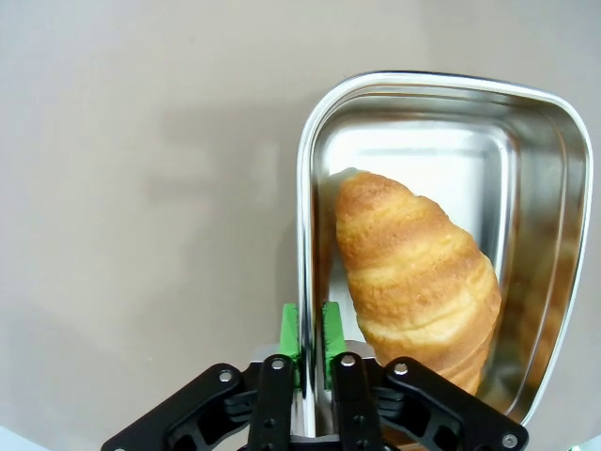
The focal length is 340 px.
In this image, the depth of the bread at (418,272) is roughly 13.0 centimeters.
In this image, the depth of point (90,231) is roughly 16.8 centimeters.
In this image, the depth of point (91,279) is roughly 17.6 centimeters.
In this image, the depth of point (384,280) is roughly 13.4 centimeters.
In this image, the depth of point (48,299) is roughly 17.9 centimeters.
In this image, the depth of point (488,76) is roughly 14.8 centimeters.
